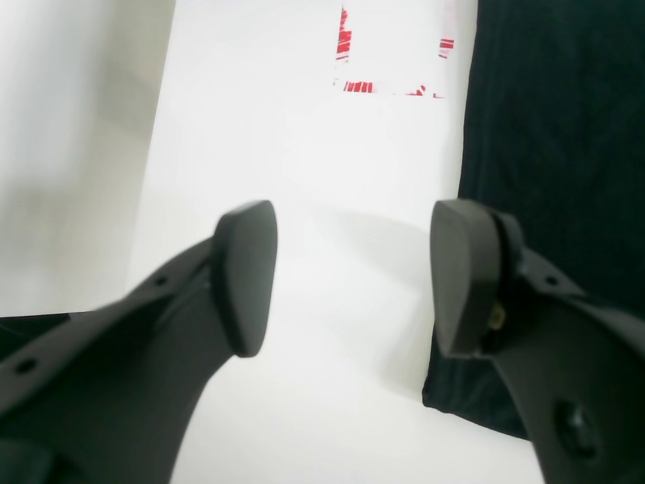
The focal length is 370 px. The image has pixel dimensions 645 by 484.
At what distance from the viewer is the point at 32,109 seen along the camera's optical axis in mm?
409

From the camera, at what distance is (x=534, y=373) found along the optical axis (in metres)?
0.07

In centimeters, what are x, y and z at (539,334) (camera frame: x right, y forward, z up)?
(4.6, 7.2, -2.0)

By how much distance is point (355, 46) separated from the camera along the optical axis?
0.27 meters

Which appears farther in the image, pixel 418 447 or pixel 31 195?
pixel 31 195

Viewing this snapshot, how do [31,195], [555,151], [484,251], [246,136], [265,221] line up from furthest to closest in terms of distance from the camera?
[31,195]
[246,136]
[555,151]
[265,221]
[484,251]

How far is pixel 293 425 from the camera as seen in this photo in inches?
9.74

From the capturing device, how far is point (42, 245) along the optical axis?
44.5cm

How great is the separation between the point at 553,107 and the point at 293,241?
19.7 centimetres

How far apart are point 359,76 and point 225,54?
0.12m

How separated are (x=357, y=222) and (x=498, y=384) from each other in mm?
137

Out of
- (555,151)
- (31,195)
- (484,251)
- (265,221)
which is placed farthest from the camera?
(31,195)

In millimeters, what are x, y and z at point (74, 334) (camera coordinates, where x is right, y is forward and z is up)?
(-42, 67, -16)

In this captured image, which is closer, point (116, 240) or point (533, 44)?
point (533, 44)

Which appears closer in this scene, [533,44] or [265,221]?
[265,221]

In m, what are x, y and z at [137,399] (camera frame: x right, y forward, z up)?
(-0.033, 0.069, -0.028)

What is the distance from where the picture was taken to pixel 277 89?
11.33 inches

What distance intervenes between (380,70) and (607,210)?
179 millimetres

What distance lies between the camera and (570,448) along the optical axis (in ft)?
0.21

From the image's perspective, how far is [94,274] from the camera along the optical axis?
50.2cm

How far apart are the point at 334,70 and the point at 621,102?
0.19 metres

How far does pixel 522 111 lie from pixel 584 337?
0.704 feet

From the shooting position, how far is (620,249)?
201 mm
